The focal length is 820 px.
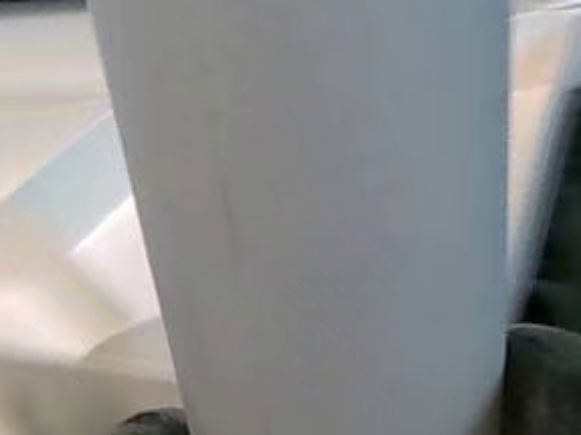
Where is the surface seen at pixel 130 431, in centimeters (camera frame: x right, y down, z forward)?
(-1.6, 2.1, 8.0)

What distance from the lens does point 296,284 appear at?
0.233ft

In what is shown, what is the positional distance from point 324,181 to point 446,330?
0.019 metres

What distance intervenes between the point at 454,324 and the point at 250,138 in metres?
0.026

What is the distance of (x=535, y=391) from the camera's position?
0.268 ft

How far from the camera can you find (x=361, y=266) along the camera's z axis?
71 mm

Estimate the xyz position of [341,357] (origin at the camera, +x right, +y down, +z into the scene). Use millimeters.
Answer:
(5, 13, 73)

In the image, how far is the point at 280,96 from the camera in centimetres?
6.6

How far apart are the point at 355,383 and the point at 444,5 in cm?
3.3

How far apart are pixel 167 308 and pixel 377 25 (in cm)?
3.4

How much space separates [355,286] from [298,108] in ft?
0.053

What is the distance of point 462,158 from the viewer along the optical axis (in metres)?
0.073

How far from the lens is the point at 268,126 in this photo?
67 millimetres

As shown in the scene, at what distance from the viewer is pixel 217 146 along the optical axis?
0.225 feet

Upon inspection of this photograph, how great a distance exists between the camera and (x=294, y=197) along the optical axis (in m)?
0.069

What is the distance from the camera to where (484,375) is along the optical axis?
8.1 cm

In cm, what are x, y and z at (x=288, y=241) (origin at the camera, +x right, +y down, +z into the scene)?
(0.0, 0.2, 7.0)

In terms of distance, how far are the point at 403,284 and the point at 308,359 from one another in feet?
0.035
